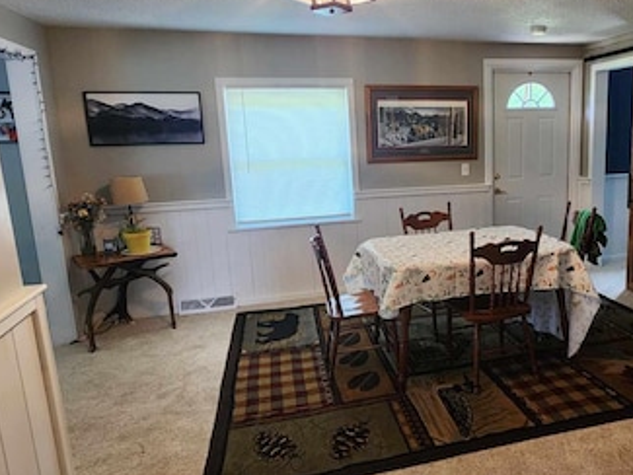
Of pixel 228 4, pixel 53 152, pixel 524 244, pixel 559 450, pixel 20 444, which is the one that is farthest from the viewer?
pixel 53 152

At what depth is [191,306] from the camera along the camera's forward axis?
4605 mm

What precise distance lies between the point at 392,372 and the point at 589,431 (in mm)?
1172

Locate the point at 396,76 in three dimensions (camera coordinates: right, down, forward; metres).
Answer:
(0.74, -1.43, 4.54)

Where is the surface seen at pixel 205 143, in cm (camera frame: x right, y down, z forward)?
(-84, -77, 450)

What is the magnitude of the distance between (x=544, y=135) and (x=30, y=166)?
4.27 meters

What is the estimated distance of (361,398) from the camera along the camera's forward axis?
2.76 m

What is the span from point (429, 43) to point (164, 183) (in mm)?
2551

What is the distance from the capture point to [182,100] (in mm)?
4423

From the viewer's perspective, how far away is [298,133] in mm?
4618

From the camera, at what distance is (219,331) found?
406cm

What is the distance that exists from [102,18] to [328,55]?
162 centimetres

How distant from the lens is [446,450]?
218 cm

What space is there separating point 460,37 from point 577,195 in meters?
2.01

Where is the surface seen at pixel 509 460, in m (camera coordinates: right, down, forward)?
(0.82, 0.95, 2.05)

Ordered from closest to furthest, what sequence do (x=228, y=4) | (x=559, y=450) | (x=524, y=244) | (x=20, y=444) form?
(x=20, y=444), (x=559, y=450), (x=524, y=244), (x=228, y=4)

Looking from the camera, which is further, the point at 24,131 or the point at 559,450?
the point at 24,131

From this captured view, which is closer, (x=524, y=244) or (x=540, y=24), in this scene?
(x=524, y=244)

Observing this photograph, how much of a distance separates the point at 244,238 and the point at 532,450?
10.2 ft

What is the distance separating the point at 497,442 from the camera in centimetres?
217

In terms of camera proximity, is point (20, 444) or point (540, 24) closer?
point (20, 444)

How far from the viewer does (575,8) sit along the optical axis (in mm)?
3274

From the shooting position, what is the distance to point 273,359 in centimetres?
345
